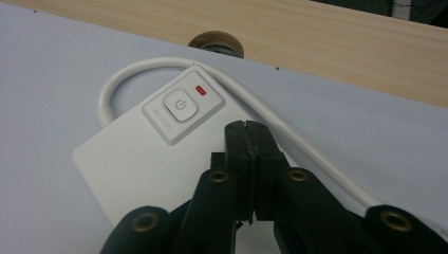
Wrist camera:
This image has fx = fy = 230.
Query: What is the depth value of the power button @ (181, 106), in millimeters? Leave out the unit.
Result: 122
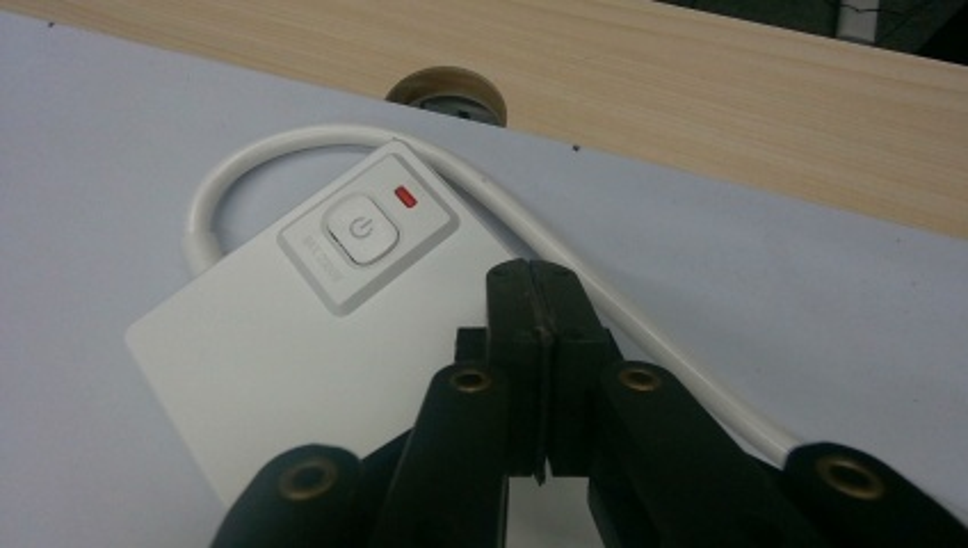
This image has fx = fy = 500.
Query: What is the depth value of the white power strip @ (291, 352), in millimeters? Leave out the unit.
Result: 115
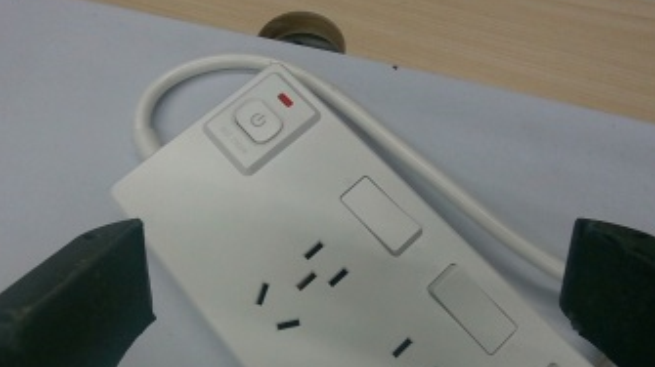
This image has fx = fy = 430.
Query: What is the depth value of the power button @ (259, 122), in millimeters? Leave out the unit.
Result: 163
